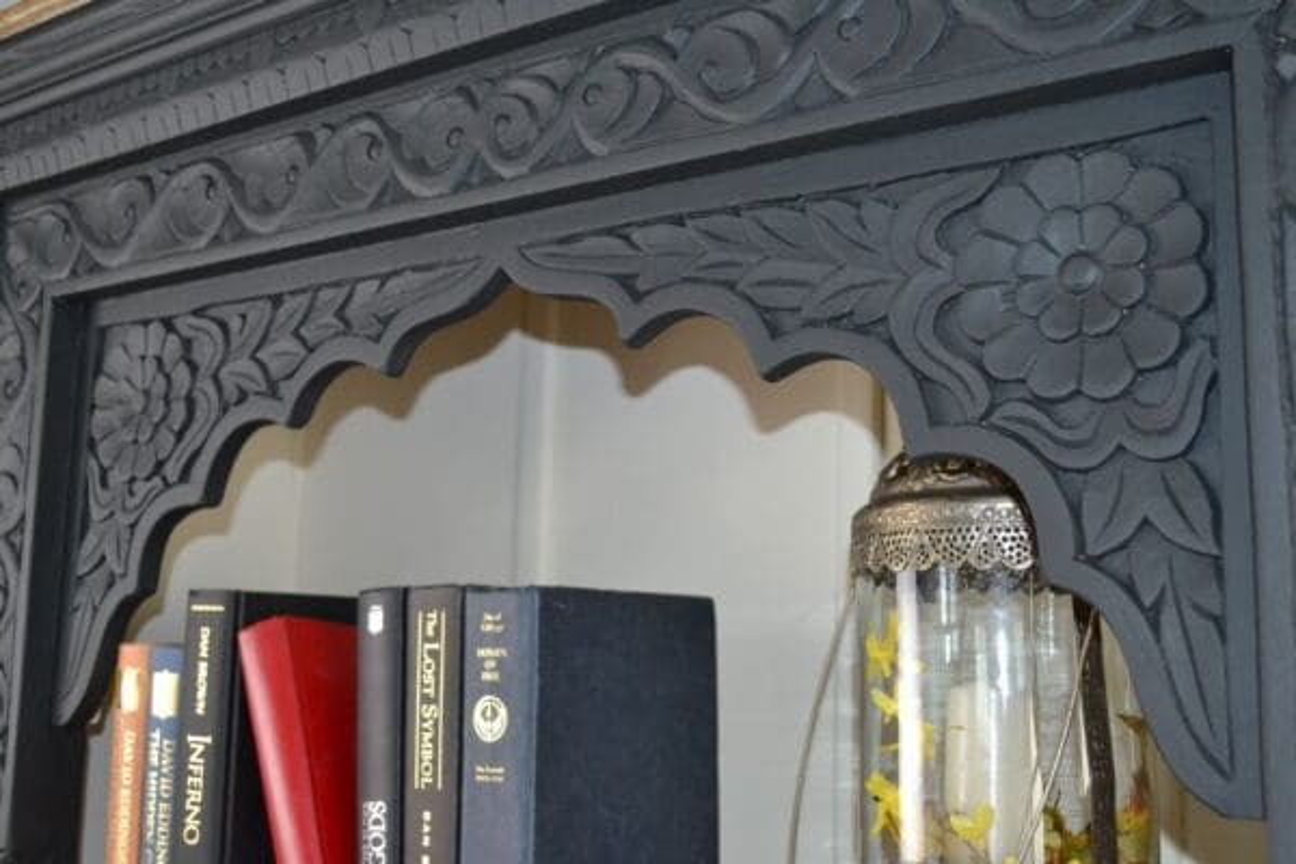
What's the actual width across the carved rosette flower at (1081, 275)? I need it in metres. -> roughly 0.16 m
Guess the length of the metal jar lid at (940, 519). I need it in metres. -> around 0.12 m
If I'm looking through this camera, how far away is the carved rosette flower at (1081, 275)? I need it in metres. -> I'd say 1.42 m.
